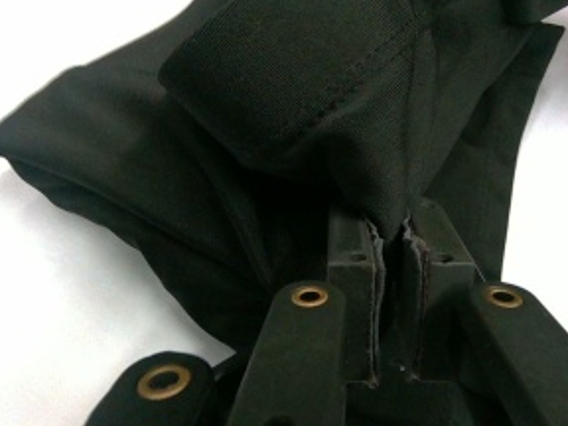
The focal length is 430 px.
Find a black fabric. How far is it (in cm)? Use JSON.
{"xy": [352, 83], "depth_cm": 9.0}
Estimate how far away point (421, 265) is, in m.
0.081
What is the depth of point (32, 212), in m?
0.134
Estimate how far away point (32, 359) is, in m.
0.111
